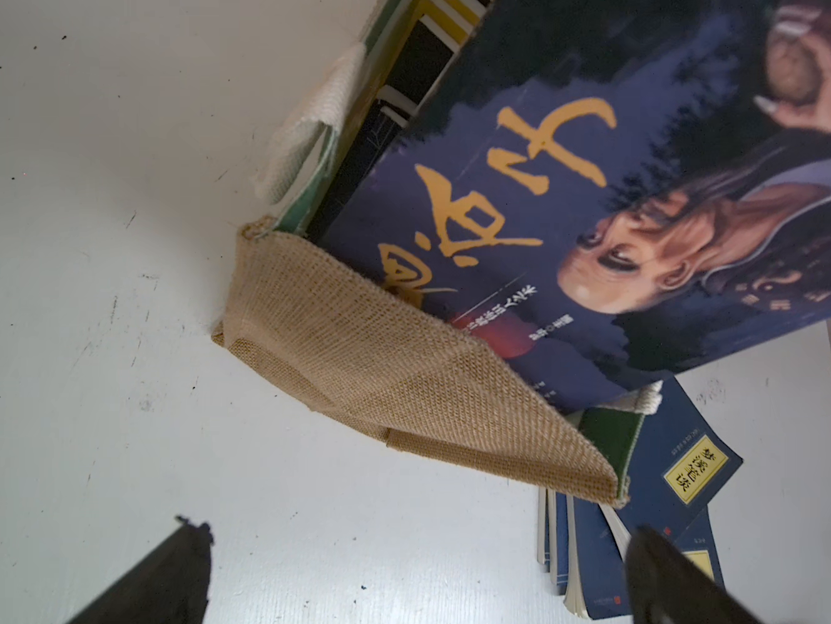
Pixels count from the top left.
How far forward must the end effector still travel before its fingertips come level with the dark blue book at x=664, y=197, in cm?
6.5
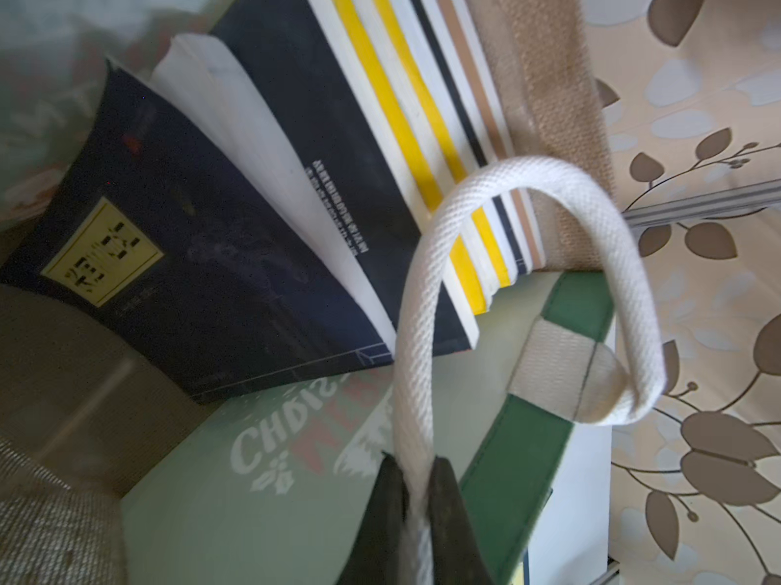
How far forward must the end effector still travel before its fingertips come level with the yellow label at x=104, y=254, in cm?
8.9
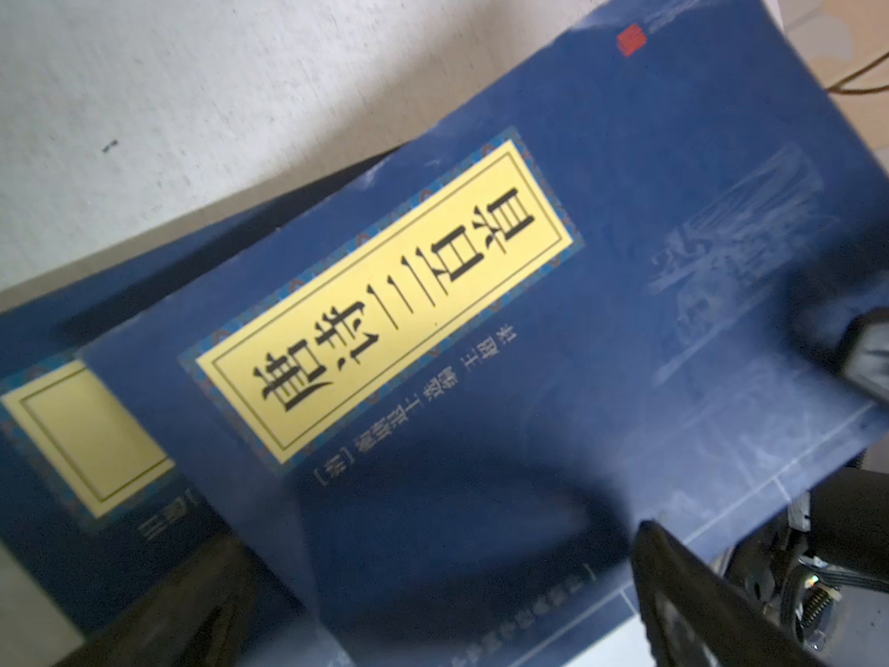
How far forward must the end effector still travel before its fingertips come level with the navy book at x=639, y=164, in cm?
5.2
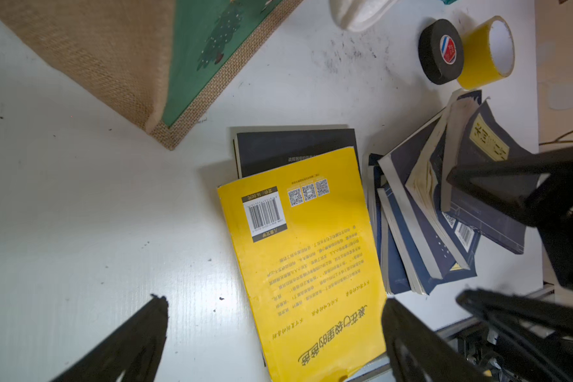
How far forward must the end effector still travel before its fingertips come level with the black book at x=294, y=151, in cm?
15.5
